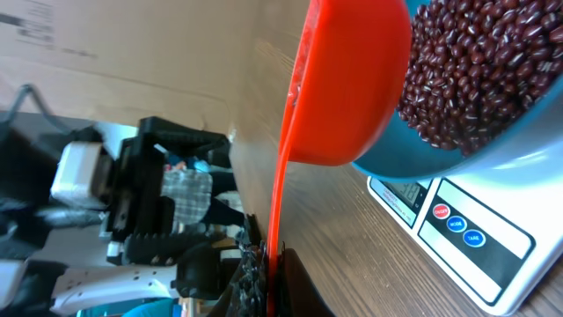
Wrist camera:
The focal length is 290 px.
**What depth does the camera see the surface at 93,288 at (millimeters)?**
468 mm

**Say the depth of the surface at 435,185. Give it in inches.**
8.5 in

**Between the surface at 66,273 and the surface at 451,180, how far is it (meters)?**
0.578 m

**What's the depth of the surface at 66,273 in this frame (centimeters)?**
47.3 cm

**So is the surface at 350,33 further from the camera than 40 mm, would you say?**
Yes

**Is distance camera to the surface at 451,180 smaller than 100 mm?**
No

